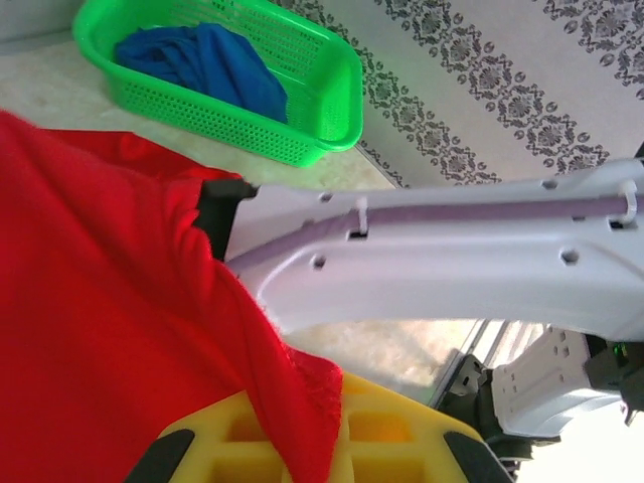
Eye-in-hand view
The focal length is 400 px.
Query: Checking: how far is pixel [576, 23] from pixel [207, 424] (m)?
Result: They're about 0.607 metres apart.
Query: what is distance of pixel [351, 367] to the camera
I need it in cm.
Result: Roughly 49.3 centimetres from the viewpoint.
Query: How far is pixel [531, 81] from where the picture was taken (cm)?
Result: Looks like 53.6 centimetres.
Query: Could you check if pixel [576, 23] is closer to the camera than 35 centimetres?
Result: No.
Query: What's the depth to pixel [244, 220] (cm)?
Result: Somewhere near 18.4 centimetres.
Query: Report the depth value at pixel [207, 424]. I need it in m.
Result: Pixel [207, 424] sits about 0.066 metres away.
